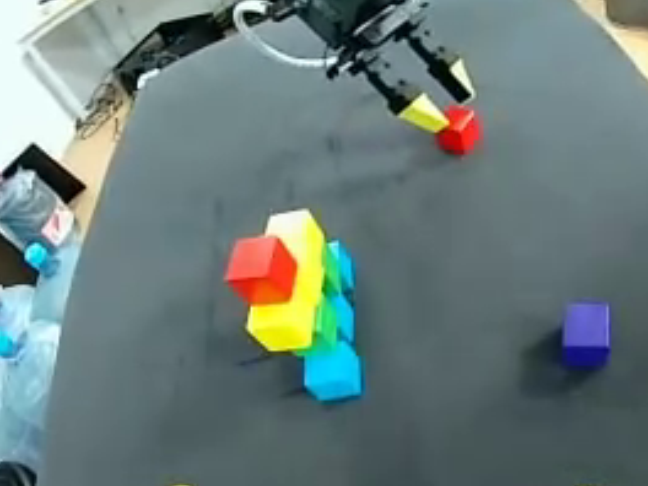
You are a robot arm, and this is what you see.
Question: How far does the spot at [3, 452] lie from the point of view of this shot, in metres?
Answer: 1.131m.

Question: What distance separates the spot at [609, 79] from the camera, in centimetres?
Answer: 45.4cm.

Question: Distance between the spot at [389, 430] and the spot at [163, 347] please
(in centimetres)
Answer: 23.6cm.

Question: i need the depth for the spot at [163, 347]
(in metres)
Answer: 0.459m.

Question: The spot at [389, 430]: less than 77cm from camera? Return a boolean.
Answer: True

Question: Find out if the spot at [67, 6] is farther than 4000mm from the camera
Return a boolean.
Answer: False

